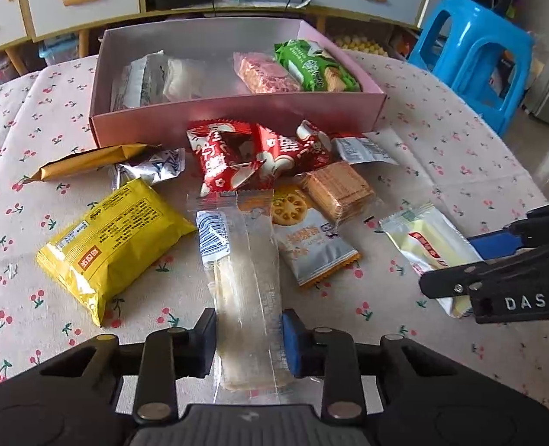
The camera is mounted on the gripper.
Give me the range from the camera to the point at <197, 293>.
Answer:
144 mm
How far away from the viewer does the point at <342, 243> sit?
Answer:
169 mm
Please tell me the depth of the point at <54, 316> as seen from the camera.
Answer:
123 mm
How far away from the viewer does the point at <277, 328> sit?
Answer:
124 mm
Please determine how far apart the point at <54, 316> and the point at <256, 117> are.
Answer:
164 mm
